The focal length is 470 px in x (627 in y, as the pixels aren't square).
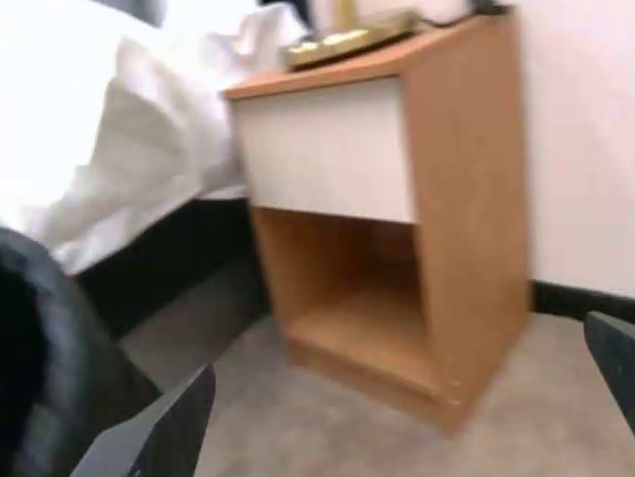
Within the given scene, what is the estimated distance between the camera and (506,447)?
65.1 cm

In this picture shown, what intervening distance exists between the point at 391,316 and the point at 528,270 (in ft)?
0.88

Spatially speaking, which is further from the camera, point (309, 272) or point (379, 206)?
point (309, 272)

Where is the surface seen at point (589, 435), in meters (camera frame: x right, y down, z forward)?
(0.390, 0.211, 0.619)

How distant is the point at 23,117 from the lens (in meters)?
0.68

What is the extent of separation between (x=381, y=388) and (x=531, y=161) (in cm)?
39.4

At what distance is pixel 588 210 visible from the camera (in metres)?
0.73

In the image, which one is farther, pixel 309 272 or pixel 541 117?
pixel 309 272

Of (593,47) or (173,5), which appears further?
(173,5)

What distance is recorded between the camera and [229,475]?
778 mm

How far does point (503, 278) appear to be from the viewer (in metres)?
0.78

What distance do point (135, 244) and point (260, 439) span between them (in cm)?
33.4

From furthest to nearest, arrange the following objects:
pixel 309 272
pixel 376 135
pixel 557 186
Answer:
pixel 309 272 → pixel 557 186 → pixel 376 135

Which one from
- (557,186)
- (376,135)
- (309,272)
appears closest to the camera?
(376,135)

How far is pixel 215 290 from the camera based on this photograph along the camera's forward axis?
3.517 feet

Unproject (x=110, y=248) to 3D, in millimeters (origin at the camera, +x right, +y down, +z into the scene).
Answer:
(-315, 13, 756)

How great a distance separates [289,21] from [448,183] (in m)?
0.56

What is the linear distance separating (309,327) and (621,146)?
596 mm

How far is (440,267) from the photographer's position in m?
0.66

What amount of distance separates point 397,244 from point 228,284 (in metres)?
0.40

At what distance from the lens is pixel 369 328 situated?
0.86m

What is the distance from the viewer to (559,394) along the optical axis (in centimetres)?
69.6

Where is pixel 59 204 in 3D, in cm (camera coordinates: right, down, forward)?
(-35.7, -3.5, 69.3)
